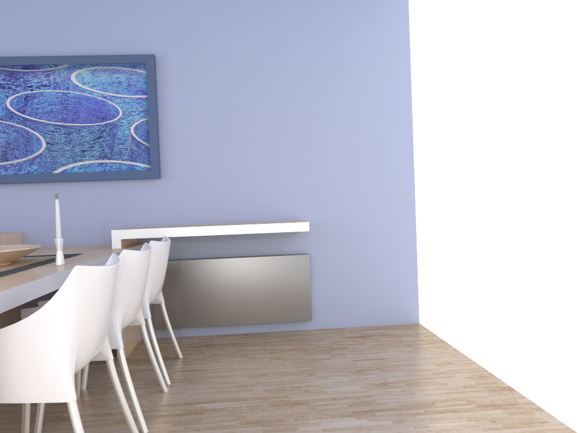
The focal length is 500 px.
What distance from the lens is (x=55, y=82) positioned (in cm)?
359

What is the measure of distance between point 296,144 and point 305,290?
3.62 ft

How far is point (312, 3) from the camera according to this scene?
149 inches

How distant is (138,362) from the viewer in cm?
316

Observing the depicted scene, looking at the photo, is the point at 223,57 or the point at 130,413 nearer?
the point at 130,413

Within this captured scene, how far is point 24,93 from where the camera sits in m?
3.58

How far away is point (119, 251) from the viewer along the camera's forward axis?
9.99ft

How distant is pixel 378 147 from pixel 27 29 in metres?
2.72

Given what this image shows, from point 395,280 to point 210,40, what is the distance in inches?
90.5

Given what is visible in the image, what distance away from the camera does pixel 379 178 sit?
3850 millimetres

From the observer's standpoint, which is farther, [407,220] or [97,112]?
[407,220]

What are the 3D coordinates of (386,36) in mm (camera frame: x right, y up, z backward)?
(751, 1378, -3837)

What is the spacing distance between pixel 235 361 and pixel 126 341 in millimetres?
764

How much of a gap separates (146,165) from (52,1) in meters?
1.37

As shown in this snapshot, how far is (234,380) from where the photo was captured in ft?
9.06

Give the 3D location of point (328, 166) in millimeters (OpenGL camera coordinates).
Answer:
(304, 381, -3821)

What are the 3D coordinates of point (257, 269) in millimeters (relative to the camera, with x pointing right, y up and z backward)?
(-232, -392, -3714)

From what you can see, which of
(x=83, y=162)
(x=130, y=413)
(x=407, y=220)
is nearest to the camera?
(x=130, y=413)

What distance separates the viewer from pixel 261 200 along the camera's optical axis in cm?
379

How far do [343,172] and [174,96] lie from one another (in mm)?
1391

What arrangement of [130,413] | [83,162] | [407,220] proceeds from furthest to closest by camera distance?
1. [407,220]
2. [83,162]
3. [130,413]

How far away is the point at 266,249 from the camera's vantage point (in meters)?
3.80

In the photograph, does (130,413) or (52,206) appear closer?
(130,413)
